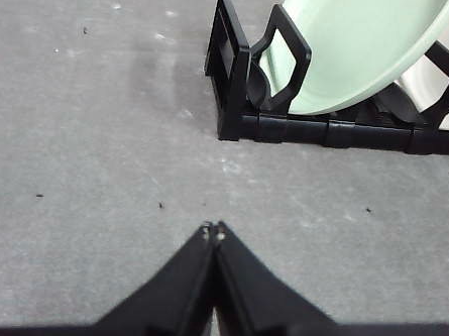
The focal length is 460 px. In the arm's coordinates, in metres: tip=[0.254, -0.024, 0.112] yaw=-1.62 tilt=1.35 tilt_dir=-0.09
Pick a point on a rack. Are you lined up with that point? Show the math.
Rack: pixel (383, 121)
Spot straight below the gripper: below the image
Offset right in the image ≈ 0.166 m
Offset up in the image ≈ 0.249 m
Image right, in the arm's axes = (cos(yaw), sin(yaw)) = (cos(-1.62), sin(-1.62)) = (-0.049, -0.999)
Image up, in the arm's axes = (-sin(yaw), cos(yaw)) = (0.999, -0.049)
Move = offset right × image right + offset up × image up = 0.166 × (-0.049, -0.999) + 0.249 × (0.999, -0.049) = (0.241, -0.178) m
Target = tip + move = (0.254, -0.024) + (0.241, -0.178) = (0.495, -0.202) m
Length of the move = √(0.241² + (-0.178)²) = 0.300 m
Lined up (within 0.02 m)? 0.300 ≥ 0.02, so no
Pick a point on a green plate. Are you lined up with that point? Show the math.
Green plate: pixel (374, 2)
Spot straight below the gripper: below the image
Offset right in the image ≈ 0.135 m
Offset up in the image ≈ 0.287 m
Image right, in the arm's axes = (cos(yaw), sin(yaw)) = (cos(-1.62), sin(-1.62)) = (-0.049, -0.999)
Image up, in the arm's axes = (-sin(yaw), cos(yaw)) = (0.999, -0.049)
Move = offset right × image right + offset up × image up = 0.135 × (-0.049, -0.999) + 0.287 × (0.999, -0.049) = (0.280, -0.149) m
Target = tip + move = (0.254, -0.024) + (0.280, -0.149) = (0.534, -0.173) m
Length of the move = √(0.280² + (-0.149)²) = 0.317 m
Lined up (within 0.02 m)? 0.317 ≥ 0.02, so no
